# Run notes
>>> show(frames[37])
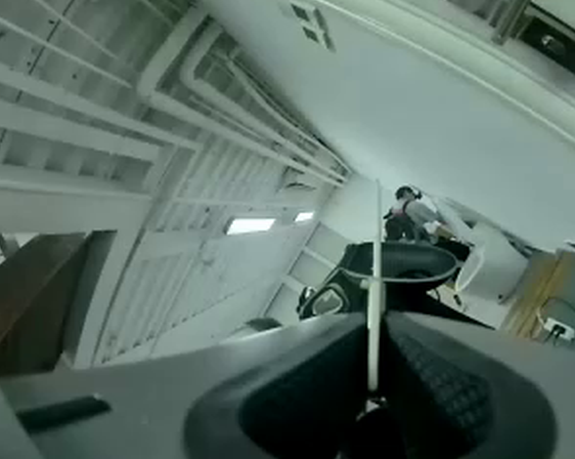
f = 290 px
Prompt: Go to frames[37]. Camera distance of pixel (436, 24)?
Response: Approximately 0.39 meters.

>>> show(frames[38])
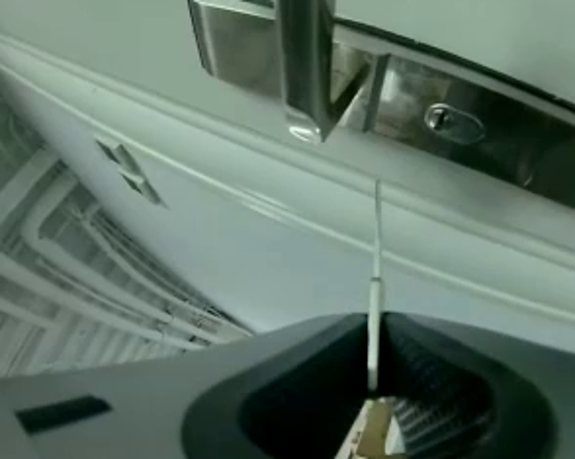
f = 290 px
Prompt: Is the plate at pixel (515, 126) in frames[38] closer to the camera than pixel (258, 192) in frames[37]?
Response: Yes.

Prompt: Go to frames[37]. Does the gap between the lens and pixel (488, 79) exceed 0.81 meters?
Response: No.

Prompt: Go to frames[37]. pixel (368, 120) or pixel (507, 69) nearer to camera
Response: Pixel (507, 69).

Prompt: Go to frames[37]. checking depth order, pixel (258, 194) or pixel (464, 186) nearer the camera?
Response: Pixel (464, 186).

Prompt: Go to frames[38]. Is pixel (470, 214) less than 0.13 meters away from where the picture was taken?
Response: No.

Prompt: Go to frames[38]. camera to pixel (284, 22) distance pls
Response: Approximately 0.09 meters.

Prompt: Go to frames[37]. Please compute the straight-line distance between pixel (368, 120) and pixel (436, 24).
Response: Approximately 1.03 meters.

